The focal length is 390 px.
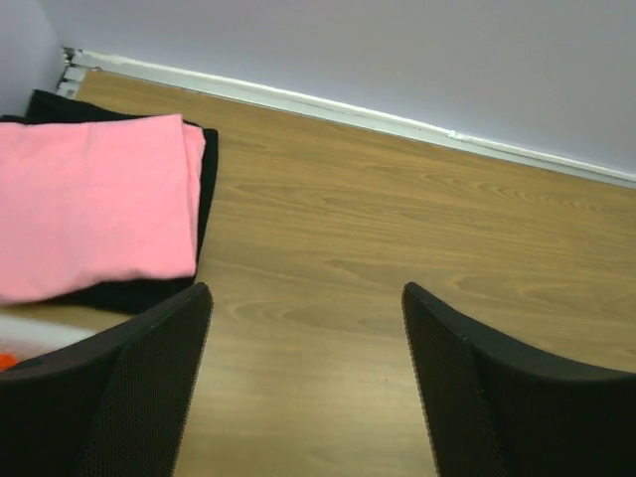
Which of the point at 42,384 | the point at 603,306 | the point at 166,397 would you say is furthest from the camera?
the point at 603,306

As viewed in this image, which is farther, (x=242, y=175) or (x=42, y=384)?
(x=242, y=175)

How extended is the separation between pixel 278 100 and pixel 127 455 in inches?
23.01

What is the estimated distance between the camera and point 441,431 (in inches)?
4.08

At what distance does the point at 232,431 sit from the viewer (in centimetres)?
41.0

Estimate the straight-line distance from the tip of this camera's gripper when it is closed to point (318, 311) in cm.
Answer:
34.3

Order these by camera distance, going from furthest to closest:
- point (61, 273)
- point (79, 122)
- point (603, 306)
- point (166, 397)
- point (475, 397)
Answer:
1. point (603, 306)
2. point (79, 122)
3. point (61, 273)
4. point (166, 397)
5. point (475, 397)

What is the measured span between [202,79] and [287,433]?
1.648ft

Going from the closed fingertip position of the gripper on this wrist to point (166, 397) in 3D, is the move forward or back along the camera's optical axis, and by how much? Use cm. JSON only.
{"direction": "back", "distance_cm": 4.3}

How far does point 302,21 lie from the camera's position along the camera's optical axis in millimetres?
495

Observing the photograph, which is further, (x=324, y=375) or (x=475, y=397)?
(x=324, y=375)

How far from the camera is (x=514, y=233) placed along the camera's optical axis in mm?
616

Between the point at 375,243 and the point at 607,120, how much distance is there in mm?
434

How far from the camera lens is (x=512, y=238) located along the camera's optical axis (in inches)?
24.05

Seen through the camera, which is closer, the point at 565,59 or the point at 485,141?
the point at 565,59

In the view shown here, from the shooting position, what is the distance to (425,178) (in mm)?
616

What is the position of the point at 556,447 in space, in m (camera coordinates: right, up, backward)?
(0.035, -0.030, -0.057)

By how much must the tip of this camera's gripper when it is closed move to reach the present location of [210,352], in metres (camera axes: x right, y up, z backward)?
(-0.119, -0.106, -0.288)

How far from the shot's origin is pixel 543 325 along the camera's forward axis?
0.559 meters

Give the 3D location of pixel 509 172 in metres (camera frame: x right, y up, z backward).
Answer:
(0.326, 0.124, -0.668)

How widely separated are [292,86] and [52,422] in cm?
59.6

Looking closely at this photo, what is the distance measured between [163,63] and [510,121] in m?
0.549

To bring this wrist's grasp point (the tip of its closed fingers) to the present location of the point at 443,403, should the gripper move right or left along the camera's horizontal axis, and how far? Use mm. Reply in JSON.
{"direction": "right", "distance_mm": 38}

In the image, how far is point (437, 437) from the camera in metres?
0.108

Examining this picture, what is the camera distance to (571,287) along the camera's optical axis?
600mm

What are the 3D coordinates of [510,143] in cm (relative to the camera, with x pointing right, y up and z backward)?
(33.2, 17.6, -67.7)

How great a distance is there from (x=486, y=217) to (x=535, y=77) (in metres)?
0.210
